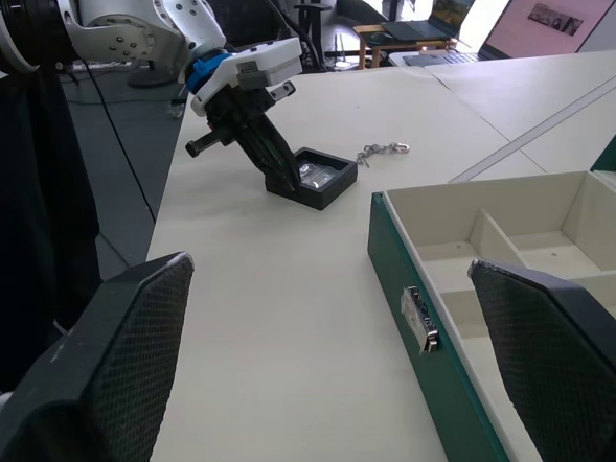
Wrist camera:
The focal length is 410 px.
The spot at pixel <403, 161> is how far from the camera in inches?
Around 17.7in

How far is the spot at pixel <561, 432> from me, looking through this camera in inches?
Around 2.8in

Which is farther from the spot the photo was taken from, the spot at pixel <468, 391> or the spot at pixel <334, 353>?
The spot at pixel <334, 353>

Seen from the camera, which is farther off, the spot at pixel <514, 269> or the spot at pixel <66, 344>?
The spot at pixel <514, 269>

